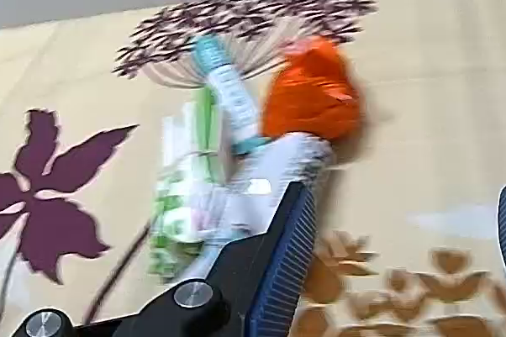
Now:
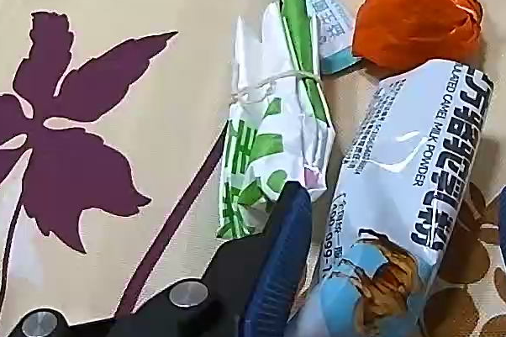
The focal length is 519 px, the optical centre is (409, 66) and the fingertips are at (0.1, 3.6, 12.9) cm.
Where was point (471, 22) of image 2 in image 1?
[343, 106]
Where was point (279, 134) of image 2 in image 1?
[178, 195]
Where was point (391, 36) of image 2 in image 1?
[281, 119]
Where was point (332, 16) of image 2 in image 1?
[248, 109]
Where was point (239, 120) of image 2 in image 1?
[165, 186]
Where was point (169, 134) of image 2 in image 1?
[126, 200]
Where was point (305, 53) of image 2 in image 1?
[206, 135]
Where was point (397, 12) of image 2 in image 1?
[282, 100]
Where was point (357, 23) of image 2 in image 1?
[262, 112]
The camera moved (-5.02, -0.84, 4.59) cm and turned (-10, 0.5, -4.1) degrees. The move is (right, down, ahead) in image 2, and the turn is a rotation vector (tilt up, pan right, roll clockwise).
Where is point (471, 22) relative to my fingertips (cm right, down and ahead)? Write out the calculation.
In image 1: (343, 106)
Lens distortion: small
Without the rotation = (343, 106) rotated by (10, -0.5, 4.1) degrees = (339, 10)
Parallax in x = 339 - 471 = -132 px
Pixels from centre = 339 - 409 = -70 px
Depth = (focal length · move right - pixels from centre · move ahead) / parallax = (519 · (-5.02) - (-70) · 4.59) / (-132) = (-2605.38 - (-321.3)) / (-132) = -2284.08 / (-132) = 17.3 cm
Right of the camera = (x - centre x) · depth / focal length = (471 - 409) · 17.3 / 519 = 2.1 cm
Down from the camera = (y - centre y) · depth / focal length = (22 - 66) · 17.3 / 519 = -1.5 cm
Offset = (right, down, depth) - fingertips = (2.1, -1.5, 17.3) - (0.1, 3.6, 12.9) = (2.0, -5.1, 4.4) cm
Between the fingers? no
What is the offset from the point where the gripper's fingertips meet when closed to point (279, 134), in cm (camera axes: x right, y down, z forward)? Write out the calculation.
In image 1: (178, 195)
Lens distortion: too large to triangulate
Depth by eye ≈ 13.6 cm
Right of the camera = (x - centre x) · depth / focal length = (279 - 409) · 13.6 / 519 = -3.4 cm
Down from the camera = (y - centre y) · depth / focal length = (134 - 66) · 13.6 / 519 = 1.8 cm
Offset = (right, down, depth) - fingertips = (-3.4, 1.8, 13.6) - (0.1, 3.6, 12.9) = (-3.5, -1.8, 0.7) cm
Between the fingers? maybe
